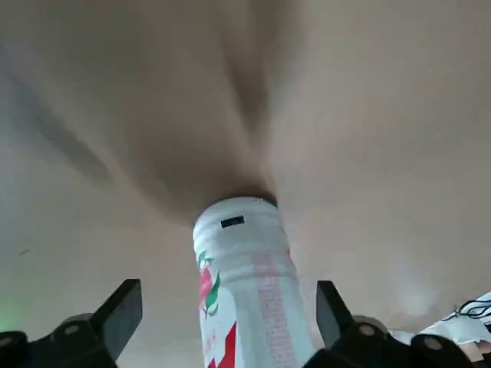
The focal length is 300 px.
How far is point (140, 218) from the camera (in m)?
0.198
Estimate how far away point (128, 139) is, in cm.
14.5
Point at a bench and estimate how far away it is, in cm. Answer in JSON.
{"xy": [399, 177], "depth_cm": 21.3}
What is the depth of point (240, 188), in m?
0.191
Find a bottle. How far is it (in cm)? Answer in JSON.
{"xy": [250, 290], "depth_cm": 15.8}
